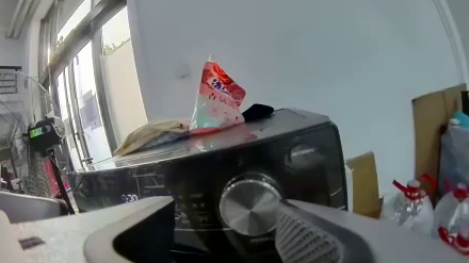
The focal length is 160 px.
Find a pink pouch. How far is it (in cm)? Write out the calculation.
Location: (219, 99)
Edges: (197, 96), (239, 105)
Apparent size = √((239 - 197)² + (105 - 96)²) = 43 px
Actual size ≈ 12.8 cm
Depth = focal length × actual size / apparent size = 160 × 12.8 / 43 = 47.6 cm
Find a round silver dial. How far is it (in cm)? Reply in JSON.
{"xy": [249, 200], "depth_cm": 14.7}
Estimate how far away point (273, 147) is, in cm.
15.8
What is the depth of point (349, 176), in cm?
58.4
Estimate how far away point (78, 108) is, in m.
1.874
